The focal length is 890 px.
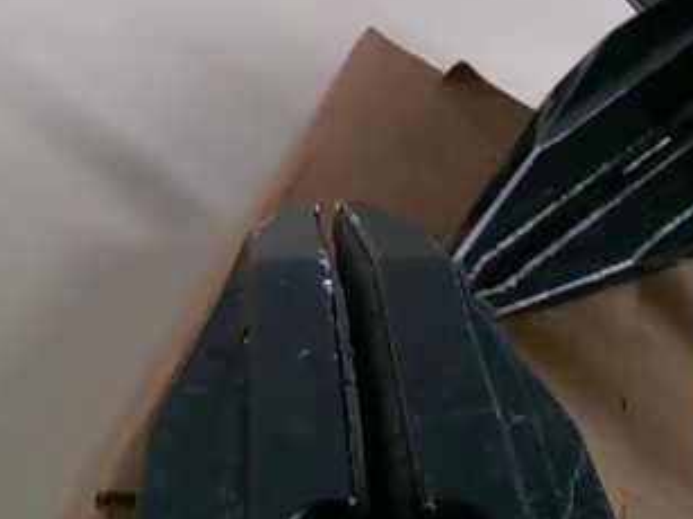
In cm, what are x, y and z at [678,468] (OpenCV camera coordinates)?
(4.4, 2.8, 12.9)

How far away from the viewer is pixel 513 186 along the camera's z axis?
11.1 cm

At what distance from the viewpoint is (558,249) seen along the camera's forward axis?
112 mm

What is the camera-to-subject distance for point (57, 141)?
188 millimetres

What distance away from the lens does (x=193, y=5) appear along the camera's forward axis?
0.242 m

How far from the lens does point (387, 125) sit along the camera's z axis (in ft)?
0.483

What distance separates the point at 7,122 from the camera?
184mm

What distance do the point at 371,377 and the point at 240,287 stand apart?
0.015m

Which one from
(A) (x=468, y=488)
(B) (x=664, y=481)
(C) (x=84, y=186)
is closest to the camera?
(A) (x=468, y=488)

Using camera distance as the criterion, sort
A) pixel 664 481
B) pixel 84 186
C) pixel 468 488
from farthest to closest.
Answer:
1. pixel 84 186
2. pixel 664 481
3. pixel 468 488

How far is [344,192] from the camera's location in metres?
0.129

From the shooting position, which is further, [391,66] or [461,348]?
[391,66]

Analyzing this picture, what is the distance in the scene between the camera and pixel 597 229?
114mm

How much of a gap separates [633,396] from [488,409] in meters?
0.070

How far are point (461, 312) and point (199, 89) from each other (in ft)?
0.534

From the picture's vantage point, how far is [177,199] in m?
0.196

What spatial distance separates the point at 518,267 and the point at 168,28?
151 mm

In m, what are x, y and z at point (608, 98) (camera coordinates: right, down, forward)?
(0.033, -0.021, 0.115)

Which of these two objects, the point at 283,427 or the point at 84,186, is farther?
the point at 84,186

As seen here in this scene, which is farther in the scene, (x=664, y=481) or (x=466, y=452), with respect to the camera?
(x=664, y=481)

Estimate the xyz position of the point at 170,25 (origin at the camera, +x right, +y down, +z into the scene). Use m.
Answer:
(-0.047, -0.063, 0.231)

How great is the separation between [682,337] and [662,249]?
1.44 inches

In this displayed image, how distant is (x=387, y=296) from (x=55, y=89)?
14.8 cm
